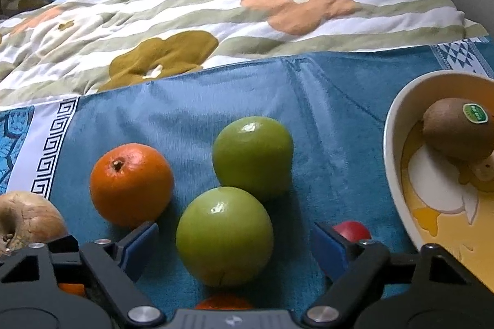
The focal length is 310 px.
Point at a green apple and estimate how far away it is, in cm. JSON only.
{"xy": [224, 231], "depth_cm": 13.6}
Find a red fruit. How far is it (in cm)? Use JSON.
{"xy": [351, 230], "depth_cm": 15.5}
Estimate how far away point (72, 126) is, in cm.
27.2
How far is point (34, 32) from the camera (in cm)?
80.0
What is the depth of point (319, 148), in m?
0.216
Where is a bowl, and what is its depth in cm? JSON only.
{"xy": [446, 83], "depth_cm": 19.9}
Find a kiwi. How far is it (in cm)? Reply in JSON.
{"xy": [457, 127], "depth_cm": 16.4}
